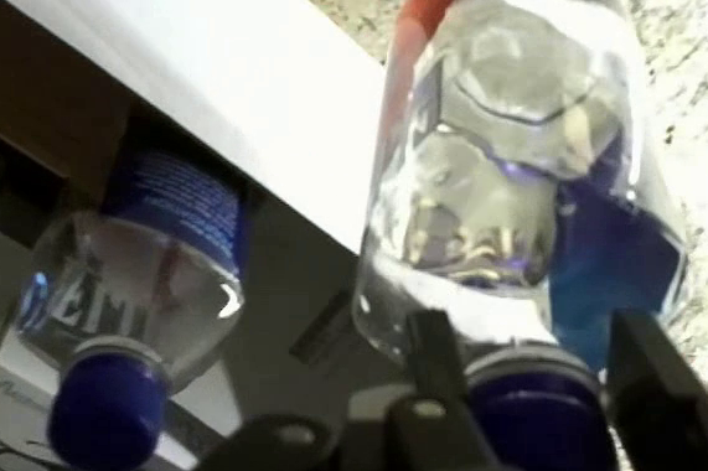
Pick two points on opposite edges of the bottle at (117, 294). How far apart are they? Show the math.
Physical size ≈ 6.7 cm
Opposite edges: (38, 243), (214, 358)
Size in the image = √((214 - 38)² + (358 - 243)²) = 210 px
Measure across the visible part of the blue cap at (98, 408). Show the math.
Physical size ≈ 3.0 cm
Opposite edges: (56, 395), (162, 430)
Size in the image = √((162 - 56)² + (430 - 395)²) = 112 px
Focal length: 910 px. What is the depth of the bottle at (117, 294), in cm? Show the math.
Distance from the camera = focal length × physical size / size in the image = 910 × 6.7 / 210 = 29.0 cm
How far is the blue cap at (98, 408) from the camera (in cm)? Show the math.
Distance from the camera = focal length × physical size / size in the image = 910 × 3.0 / 112 = 24.4 cm
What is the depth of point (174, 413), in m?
0.443
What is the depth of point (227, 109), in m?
0.329
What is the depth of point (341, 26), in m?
0.547
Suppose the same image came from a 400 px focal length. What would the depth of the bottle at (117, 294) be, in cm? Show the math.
Distance from the camera = focal length × physical size / size in the image = 400 × 6.7 / 210 = 12.8 cm
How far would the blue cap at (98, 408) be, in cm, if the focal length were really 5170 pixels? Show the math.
Distance from the camera = focal length × physical size / size in the image = 5170 × 3.0 / 112 = 138.5 cm
